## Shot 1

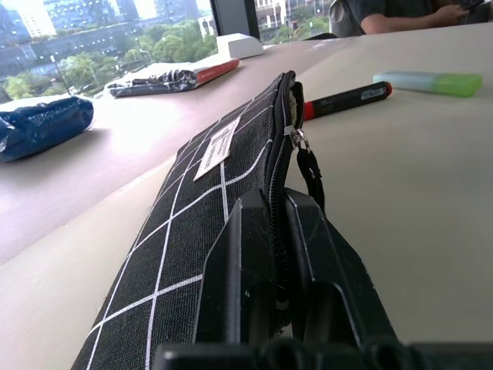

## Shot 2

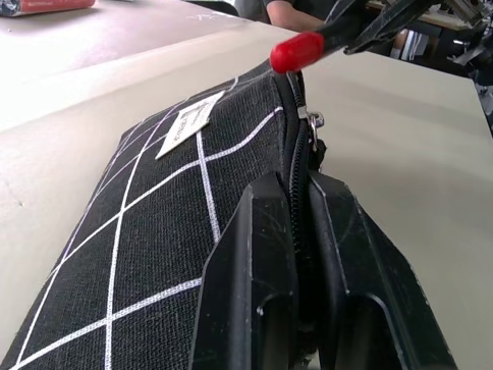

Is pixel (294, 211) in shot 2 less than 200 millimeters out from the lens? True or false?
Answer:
True.
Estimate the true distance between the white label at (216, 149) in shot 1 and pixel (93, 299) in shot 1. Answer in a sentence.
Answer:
The vector from the white label at (216, 149) in shot 1 to pixel (93, 299) in shot 1 has a length of 99 millimeters.
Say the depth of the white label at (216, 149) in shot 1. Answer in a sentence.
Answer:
In camera coordinates, the white label at (216, 149) in shot 1 has a depth of 164 millimeters.
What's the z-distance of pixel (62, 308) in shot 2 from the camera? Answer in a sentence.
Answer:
Pixel (62, 308) in shot 2 is at a depth of 131 millimeters.
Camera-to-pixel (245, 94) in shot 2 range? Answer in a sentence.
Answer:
Pixel (245, 94) in shot 2 is at a depth of 154 millimeters.
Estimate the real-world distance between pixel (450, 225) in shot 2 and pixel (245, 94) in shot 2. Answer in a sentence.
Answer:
Taking depth into account, pixel (450, 225) in shot 2 and pixel (245, 94) in shot 2 are 177 millimeters apart.
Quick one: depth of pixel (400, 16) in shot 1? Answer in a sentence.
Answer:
Pixel (400, 16) in shot 1 lies at roughly 878 millimeters from the camera.
